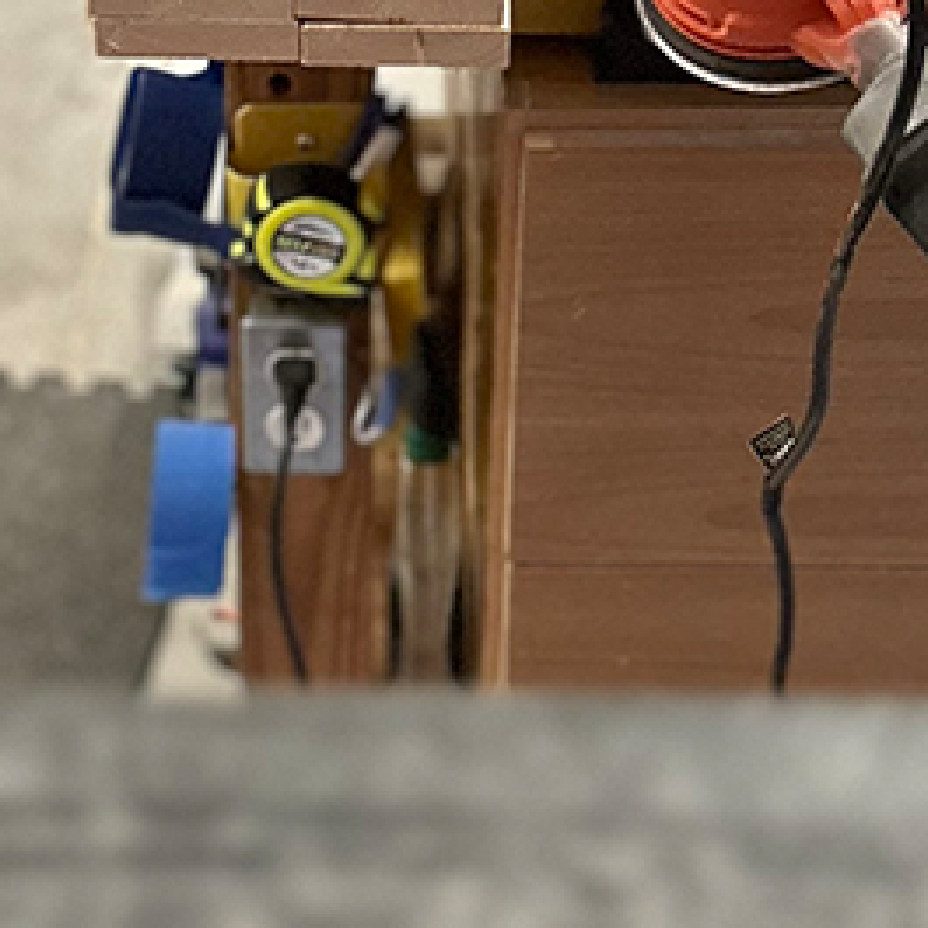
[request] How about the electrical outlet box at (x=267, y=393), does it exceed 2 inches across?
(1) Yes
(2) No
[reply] (1)
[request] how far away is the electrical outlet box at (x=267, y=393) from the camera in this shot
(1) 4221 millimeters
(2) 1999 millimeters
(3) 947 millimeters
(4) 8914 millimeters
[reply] (2)
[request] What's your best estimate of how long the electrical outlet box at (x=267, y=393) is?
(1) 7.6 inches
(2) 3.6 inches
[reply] (2)
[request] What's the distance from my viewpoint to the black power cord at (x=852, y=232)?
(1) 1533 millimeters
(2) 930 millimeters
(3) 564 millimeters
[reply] (1)
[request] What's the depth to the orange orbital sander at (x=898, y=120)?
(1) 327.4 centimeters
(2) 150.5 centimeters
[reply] (2)
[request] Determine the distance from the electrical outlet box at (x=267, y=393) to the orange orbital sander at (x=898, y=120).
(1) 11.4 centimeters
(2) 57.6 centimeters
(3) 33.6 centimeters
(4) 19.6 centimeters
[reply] (2)
